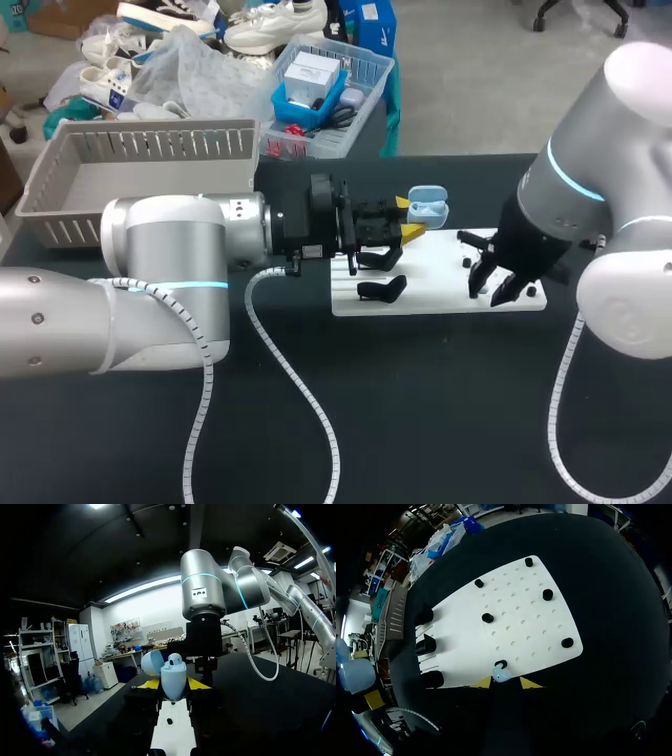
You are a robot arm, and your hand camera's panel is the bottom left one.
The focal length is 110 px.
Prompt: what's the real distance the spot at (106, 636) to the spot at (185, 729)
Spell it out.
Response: Four hundred six centimetres.

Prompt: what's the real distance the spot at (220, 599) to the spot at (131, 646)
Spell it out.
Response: Three hundred forty centimetres.

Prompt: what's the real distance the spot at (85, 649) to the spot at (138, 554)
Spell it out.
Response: Three hundred nine centimetres.

